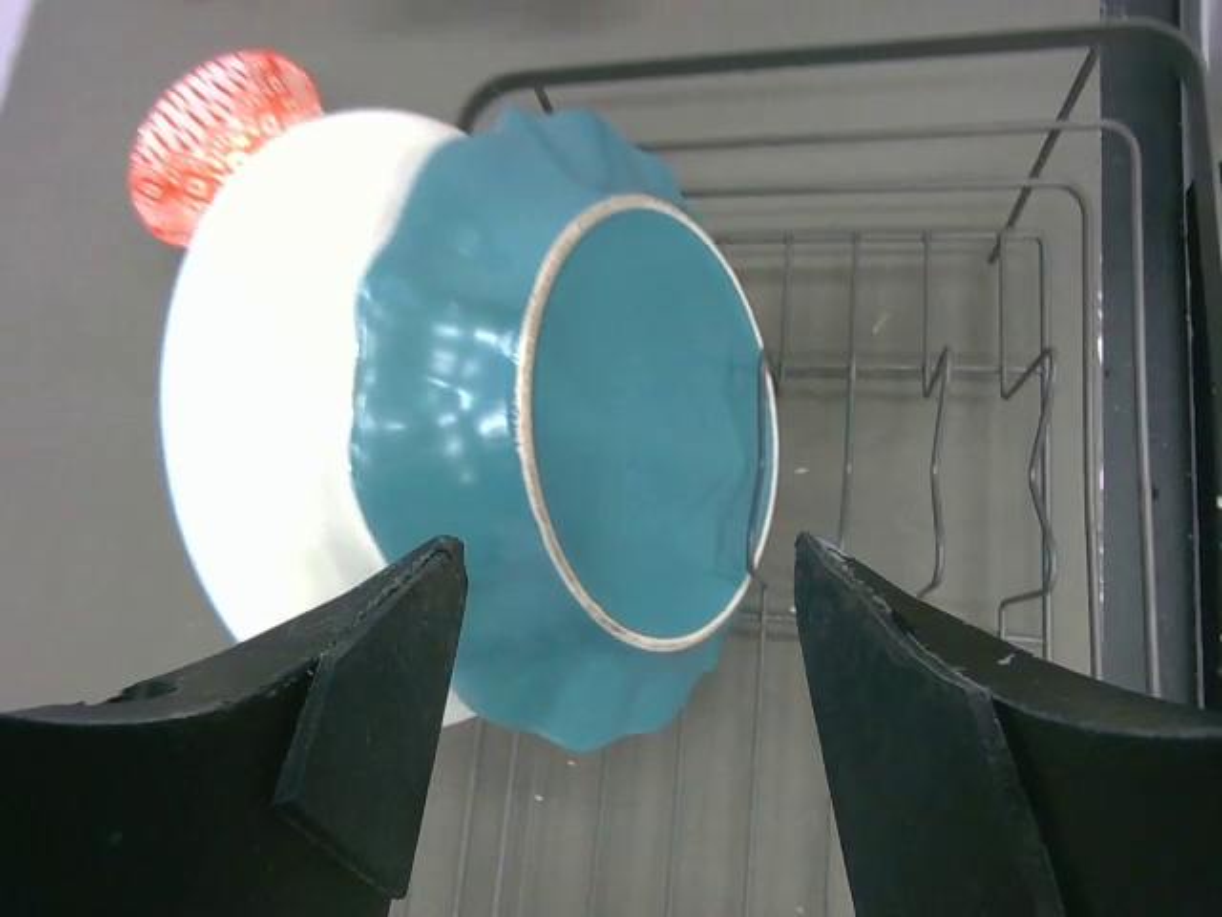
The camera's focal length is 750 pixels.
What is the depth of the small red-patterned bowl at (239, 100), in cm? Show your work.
Actual span ≈ 11.4 cm
Edge pixels: (136, 208), (287, 59)
Apparent span = √((287 - 136)² + (208 - 59)²) = 212 px
Depth = focal length × actual span / apparent span = 750 × 11.4 / 212 = 40.3 cm
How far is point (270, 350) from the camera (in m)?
0.19
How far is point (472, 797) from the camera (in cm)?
33.7
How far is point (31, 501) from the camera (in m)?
0.44
